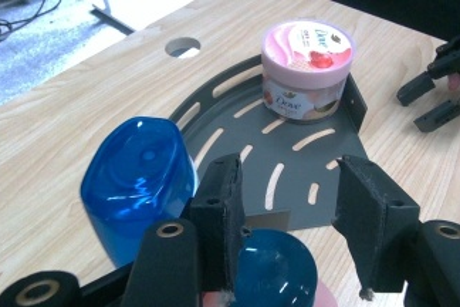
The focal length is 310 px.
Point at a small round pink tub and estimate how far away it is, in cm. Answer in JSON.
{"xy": [307, 46], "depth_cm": 31.5}
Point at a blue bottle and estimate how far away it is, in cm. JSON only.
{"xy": [139, 181], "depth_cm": 10.6}
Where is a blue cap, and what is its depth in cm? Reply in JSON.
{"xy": [276, 279], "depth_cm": 11.1}
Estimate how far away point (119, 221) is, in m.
0.10
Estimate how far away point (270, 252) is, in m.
0.10
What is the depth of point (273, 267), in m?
0.11
